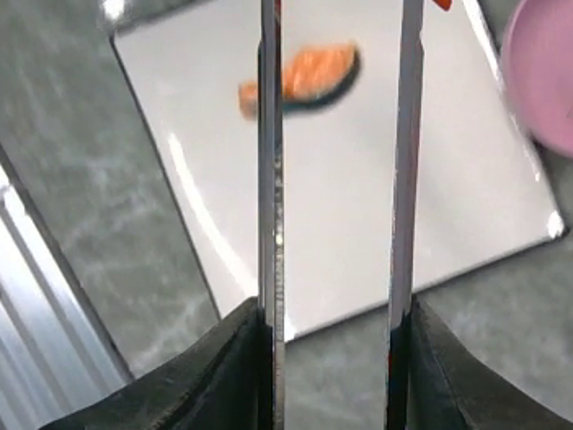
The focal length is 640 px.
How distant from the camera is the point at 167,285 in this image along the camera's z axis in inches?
16.85

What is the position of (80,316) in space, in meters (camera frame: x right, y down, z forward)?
(-0.135, 0.067, 0.440)

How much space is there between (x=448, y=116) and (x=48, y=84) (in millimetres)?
261

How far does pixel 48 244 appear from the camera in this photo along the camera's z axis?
1.456ft

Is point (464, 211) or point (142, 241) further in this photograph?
point (142, 241)

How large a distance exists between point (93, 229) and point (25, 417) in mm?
136

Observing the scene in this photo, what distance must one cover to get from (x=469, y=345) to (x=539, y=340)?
1.71 inches

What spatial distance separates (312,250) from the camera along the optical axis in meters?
0.40

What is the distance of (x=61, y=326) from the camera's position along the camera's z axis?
0.44 m

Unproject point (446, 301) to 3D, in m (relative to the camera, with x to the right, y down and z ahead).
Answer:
(0.100, 0.054, 0.393)

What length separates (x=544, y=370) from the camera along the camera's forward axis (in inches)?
15.03

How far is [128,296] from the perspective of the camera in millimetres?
433

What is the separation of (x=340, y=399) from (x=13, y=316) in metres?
0.23

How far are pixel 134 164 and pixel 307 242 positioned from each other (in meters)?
0.13

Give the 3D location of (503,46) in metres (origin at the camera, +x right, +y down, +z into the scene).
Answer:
(0.120, -0.093, 0.347)

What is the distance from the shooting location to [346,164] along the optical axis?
392 mm

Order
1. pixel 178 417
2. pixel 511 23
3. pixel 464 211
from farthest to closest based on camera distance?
1. pixel 464 211
2. pixel 511 23
3. pixel 178 417

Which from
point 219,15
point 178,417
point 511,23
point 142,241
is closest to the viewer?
point 178,417

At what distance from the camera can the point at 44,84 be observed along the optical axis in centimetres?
44.2

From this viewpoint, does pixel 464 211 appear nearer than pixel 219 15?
Yes

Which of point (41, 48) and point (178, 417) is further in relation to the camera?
point (41, 48)

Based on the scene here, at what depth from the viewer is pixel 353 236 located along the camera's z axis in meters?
0.39

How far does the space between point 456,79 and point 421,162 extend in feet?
0.17
